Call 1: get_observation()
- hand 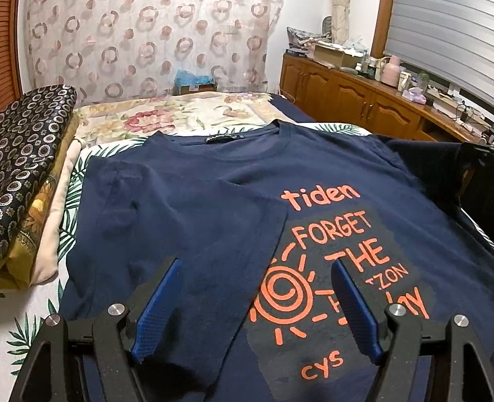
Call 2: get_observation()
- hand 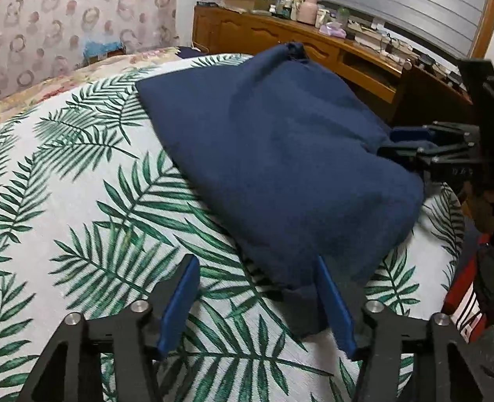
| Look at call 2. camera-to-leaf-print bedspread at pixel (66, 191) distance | 15.9 cm |
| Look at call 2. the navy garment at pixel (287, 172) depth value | 16.1 cm |
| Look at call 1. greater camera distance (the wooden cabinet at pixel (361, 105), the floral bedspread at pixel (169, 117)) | The wooden cabinet |
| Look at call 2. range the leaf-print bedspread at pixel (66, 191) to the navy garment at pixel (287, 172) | 17.4 cm |
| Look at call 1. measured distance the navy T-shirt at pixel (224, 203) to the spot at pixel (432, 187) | 32.7 cm |
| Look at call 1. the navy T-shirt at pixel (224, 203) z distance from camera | 24.0 cm |
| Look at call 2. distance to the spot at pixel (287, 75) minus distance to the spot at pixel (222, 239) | 11.9 cm |
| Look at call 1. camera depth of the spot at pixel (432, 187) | 30.6 cm |
